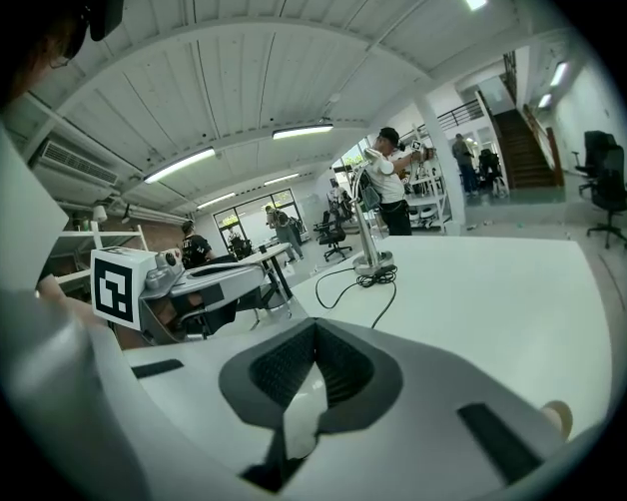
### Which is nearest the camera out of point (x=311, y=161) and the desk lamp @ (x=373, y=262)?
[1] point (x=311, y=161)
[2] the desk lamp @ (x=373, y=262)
2

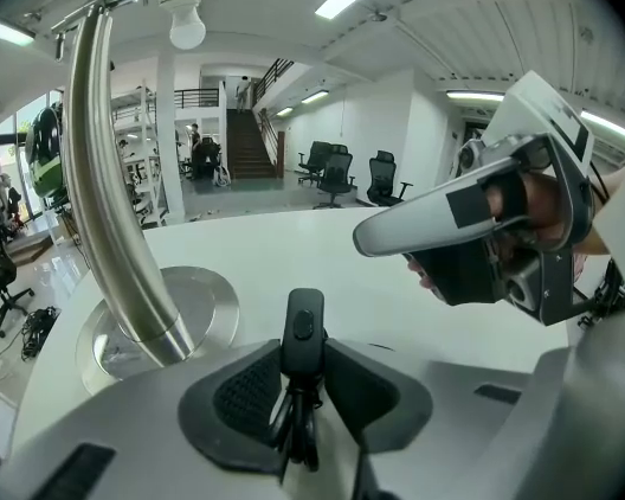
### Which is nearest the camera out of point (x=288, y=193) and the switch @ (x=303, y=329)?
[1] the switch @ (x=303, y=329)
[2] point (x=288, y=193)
1

